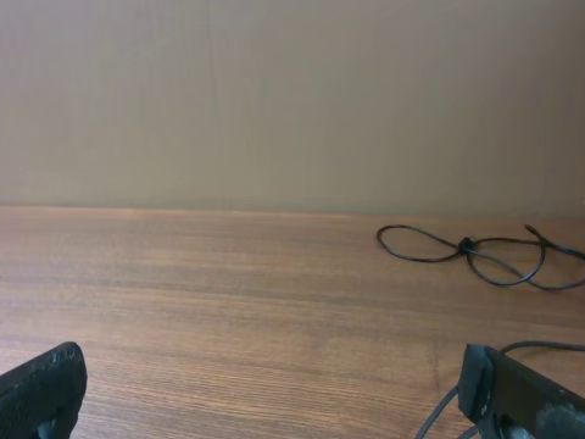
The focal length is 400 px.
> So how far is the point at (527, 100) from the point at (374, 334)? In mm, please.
about 394 mm
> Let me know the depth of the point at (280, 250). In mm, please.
about 531 mm
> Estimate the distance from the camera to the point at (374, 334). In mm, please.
about 376 mm
